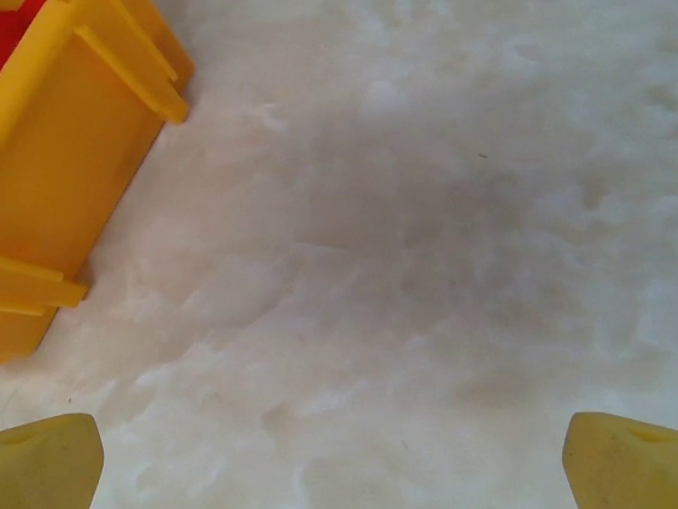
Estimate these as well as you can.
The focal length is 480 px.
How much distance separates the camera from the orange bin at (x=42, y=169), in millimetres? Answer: 155
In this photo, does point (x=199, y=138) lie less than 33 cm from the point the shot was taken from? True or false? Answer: true
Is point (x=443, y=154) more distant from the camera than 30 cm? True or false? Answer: false
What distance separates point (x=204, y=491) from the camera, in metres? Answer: 0.176
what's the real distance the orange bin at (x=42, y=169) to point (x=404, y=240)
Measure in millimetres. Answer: 131
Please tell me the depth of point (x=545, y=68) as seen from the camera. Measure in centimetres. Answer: 19.8
